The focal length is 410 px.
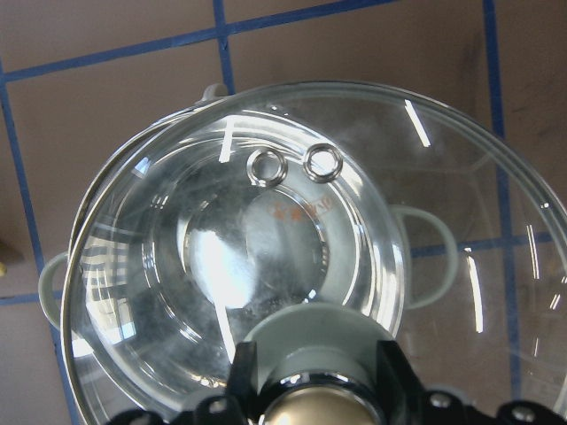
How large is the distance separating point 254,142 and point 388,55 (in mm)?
209

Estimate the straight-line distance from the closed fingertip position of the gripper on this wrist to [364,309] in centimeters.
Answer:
13.3

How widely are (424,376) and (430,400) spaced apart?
324 mm

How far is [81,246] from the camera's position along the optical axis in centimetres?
21.8

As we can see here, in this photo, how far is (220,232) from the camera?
274mm

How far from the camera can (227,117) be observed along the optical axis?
214 mm

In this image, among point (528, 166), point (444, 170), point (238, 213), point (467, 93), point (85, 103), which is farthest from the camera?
point (85, 103)

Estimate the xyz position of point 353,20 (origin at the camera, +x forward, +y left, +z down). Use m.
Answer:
(0.377, -0.059, -0.175)

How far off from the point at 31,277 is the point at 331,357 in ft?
1.397

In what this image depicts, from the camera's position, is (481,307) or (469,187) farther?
(481,307)

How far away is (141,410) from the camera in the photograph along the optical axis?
0.351 ft

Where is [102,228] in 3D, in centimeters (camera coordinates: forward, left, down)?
(22.3, 10.2, 1.0)

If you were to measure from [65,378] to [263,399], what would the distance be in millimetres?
421

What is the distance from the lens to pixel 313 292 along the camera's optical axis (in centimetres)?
29.5

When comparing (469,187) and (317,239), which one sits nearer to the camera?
(317,239)

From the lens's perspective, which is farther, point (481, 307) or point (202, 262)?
point (481, 307)

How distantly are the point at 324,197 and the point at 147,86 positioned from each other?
0.792 feet

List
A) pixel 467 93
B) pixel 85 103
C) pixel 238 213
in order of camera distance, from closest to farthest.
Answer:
pixel 238 213 → pixel 467 93 → pixel 85 103

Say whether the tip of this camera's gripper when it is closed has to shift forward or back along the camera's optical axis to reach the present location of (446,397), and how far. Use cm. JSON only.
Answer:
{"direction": "back", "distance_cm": 4.9}

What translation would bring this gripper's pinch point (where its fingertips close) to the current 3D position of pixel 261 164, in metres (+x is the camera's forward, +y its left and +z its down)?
(0.090, 0.027, -0.088)

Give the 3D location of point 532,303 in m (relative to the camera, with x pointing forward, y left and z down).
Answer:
(0.378, -0.226, 0.087)

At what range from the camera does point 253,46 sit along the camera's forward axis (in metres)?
0.391

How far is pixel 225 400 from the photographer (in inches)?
4.40

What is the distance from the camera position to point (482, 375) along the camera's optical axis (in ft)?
1.298

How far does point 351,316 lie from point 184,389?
5.81 inches

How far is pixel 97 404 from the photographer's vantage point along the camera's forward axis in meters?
0.223

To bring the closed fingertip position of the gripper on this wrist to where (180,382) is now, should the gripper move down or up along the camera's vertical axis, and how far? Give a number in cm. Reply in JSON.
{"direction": "down", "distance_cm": 5.0}
